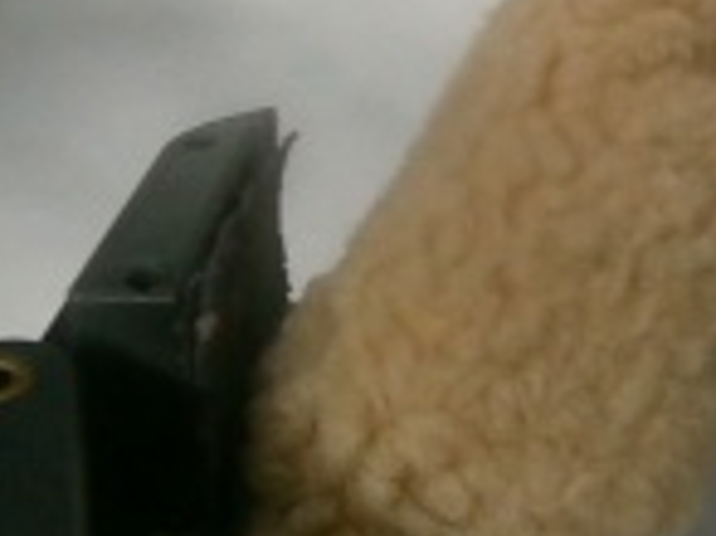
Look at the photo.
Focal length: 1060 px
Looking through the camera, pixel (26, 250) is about 23 centimetres away.
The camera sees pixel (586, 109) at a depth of 9 centimetres.
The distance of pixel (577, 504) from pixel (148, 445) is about 3 centimetres.
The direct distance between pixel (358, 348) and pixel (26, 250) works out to 17 centimetres.
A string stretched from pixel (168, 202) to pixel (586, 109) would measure 4 centimetres.
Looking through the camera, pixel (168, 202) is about 9 centimetres away.
